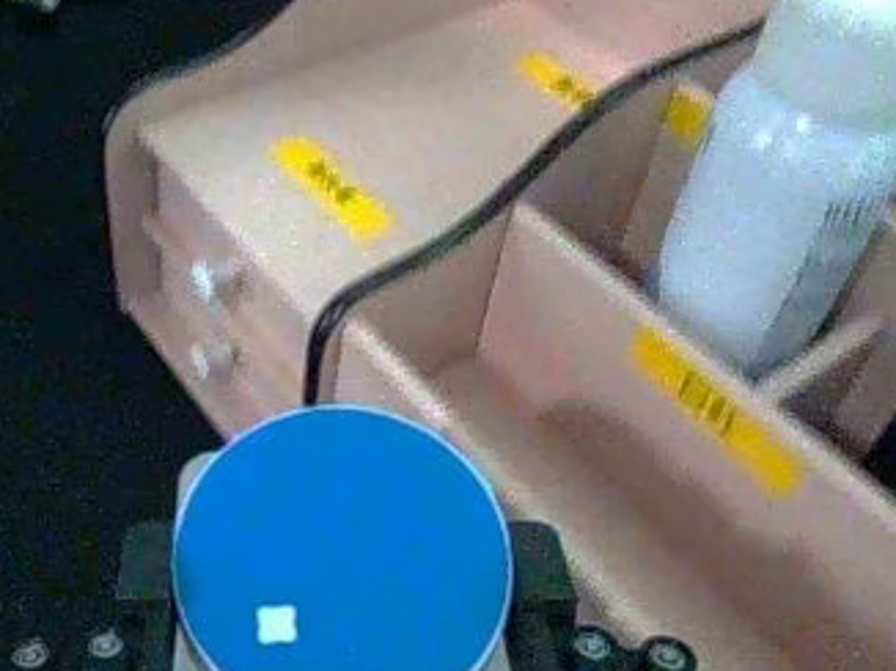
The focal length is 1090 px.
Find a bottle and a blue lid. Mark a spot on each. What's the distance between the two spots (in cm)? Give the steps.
Bottle: pixel (801, 166), depth ≈ 23.7 cm
Blue lid: pixel (331, 622), depth ≈ 14.0 cm
Difference across the image ≈ 12.5 cm
Depth difference = 23.7 - 14.0 = 9.7 cm
Straight-line distance = √(difference across the image² + depth difference²) = √(12.5² + 9.7²) = 15.8 cm
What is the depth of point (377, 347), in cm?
27.7
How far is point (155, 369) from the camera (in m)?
0.384
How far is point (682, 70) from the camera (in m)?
0.308
